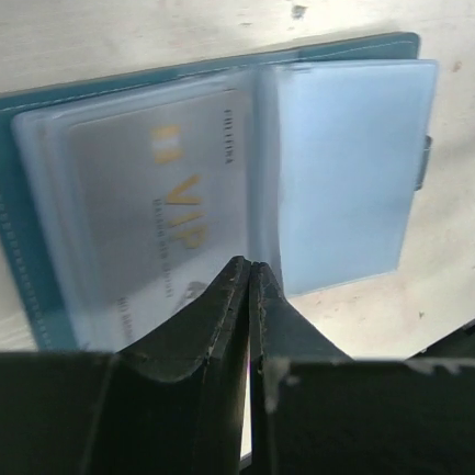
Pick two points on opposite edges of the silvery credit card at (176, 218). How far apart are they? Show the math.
True size ~ 5.8 cm
Endpoints: (79, 221), (247, 216)
Apparent size = sqrt((247 - 79)**2 + (221 - 216)**2) = 168 px
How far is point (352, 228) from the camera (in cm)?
19.2
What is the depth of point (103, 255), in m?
0.15
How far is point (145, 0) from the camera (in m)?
0.13
